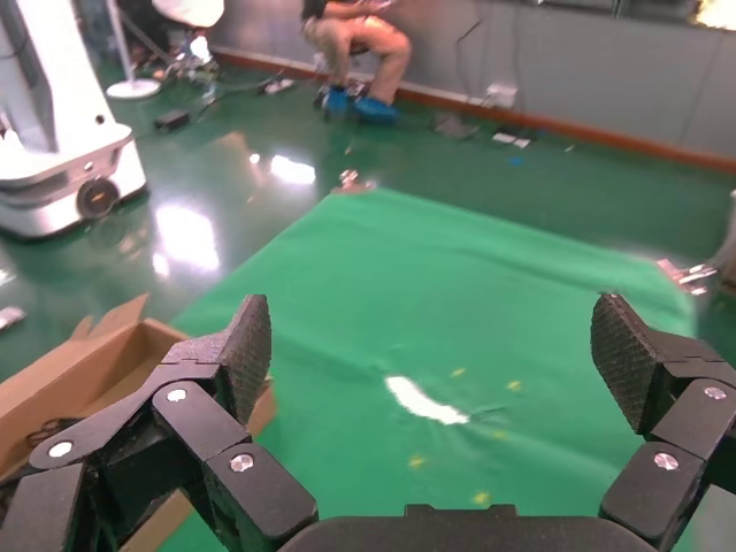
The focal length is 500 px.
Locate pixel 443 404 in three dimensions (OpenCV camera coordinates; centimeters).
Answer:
(8.1, 13.8, 53.1)

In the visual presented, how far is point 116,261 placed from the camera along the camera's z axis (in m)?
2.043

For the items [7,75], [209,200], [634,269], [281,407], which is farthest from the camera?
[209,200]

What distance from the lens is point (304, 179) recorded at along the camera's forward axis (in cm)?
263.2

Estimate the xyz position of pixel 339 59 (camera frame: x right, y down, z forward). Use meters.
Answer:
(-0.164, -1.296, 3.016)

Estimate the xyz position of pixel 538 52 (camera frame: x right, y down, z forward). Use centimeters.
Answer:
(102.5, -134.3, 294.1)

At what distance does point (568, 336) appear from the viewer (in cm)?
61.3

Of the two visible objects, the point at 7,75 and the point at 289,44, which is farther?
the point at 289,44

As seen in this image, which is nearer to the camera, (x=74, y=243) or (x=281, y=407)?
(x=281, y=407)

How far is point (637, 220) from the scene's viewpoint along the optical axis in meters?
2.325

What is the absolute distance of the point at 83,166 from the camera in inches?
86.87

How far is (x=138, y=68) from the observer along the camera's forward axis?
3.988 m

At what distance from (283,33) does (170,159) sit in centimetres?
170.4

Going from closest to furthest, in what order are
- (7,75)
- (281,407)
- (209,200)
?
(281,407) → (7,75) → (209,200)

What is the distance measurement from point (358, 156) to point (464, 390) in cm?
245.1

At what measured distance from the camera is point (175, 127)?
312.6cm

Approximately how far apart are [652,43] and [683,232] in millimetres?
1101

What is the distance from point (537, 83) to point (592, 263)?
8.814 ft

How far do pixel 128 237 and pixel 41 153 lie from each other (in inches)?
18.39

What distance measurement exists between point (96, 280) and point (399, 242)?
1.599m

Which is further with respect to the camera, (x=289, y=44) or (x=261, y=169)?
(x=289, y=44)

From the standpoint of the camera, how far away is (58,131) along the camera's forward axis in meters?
2.093

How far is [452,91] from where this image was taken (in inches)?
133.57
